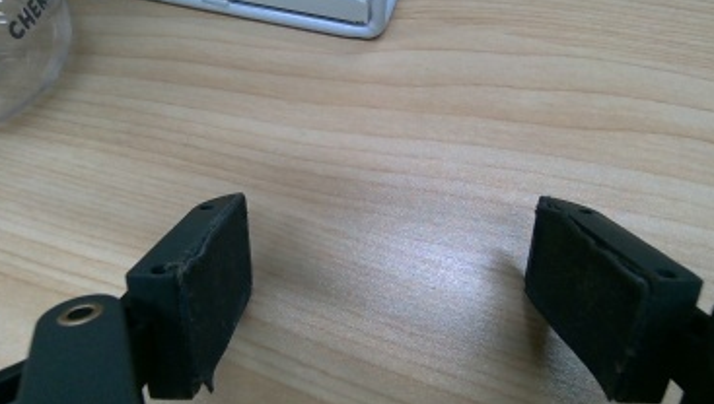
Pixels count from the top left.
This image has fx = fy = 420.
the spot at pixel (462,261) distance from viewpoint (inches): 4.2
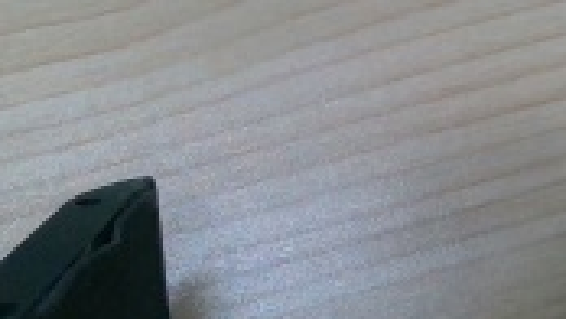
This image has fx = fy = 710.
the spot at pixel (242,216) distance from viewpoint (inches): 4.4
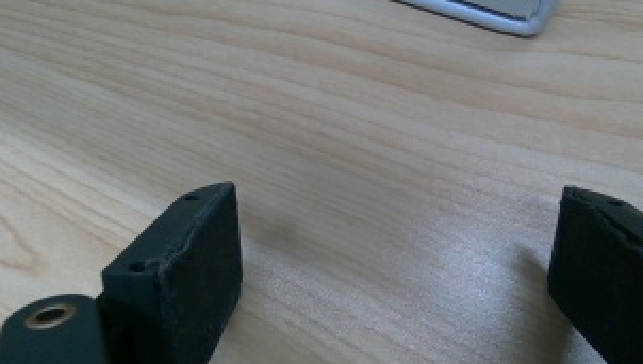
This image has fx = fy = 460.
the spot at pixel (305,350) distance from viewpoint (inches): 3.8
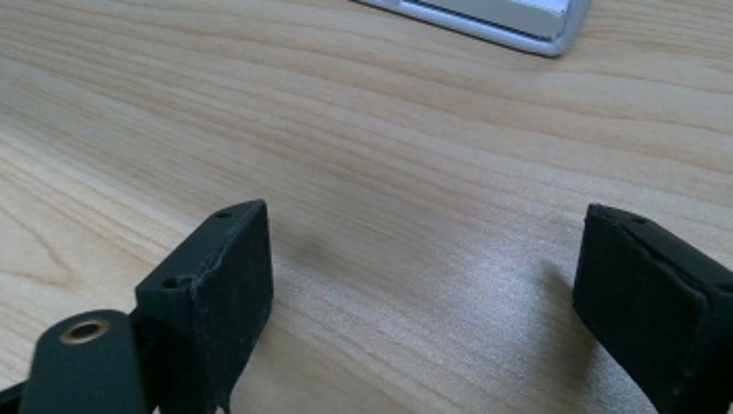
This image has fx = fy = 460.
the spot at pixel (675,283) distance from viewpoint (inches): 2.5
